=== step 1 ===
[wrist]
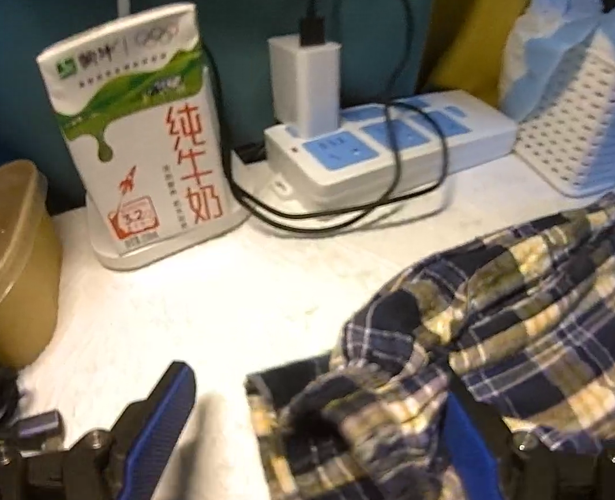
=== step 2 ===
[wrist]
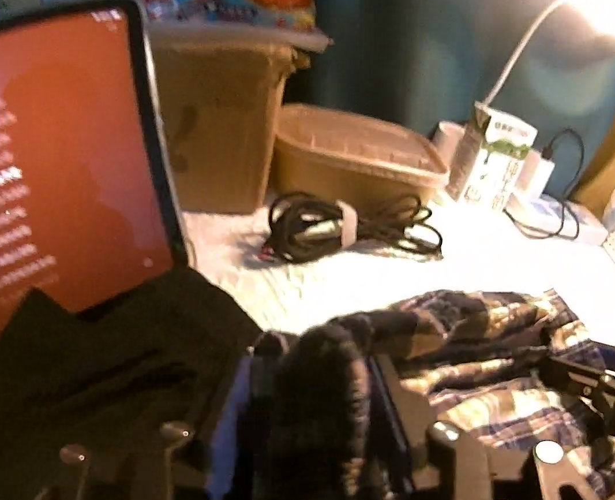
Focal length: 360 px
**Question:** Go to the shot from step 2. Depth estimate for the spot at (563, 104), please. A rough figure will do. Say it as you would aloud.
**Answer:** thirty centimetres

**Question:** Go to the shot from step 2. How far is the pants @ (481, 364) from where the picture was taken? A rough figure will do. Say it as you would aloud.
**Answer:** fifteen centimetres

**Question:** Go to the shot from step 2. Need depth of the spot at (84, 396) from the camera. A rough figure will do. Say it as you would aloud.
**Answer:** twelve centimetres

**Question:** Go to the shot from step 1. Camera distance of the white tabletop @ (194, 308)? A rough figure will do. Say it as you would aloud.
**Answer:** sixteen centimetres

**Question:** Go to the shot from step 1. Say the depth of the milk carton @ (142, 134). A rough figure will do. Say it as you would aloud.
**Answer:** thirteen centimetres

